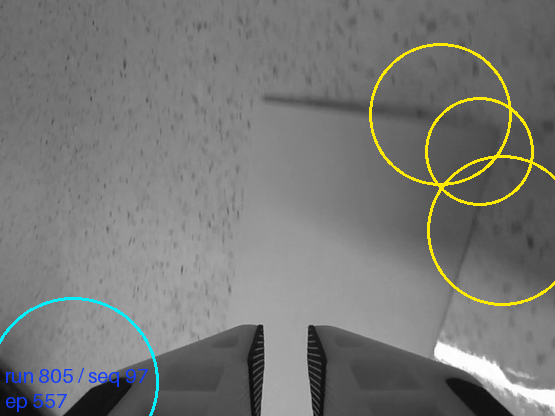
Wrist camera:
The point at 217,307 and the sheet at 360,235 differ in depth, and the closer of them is the sheet at 360,235.
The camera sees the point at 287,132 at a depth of 0.152 metres.
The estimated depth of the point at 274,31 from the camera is 0.150 metres.
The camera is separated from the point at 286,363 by 0.165 metres.
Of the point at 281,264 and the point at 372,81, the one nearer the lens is the point at 372,81.
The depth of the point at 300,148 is 0.149 metres.
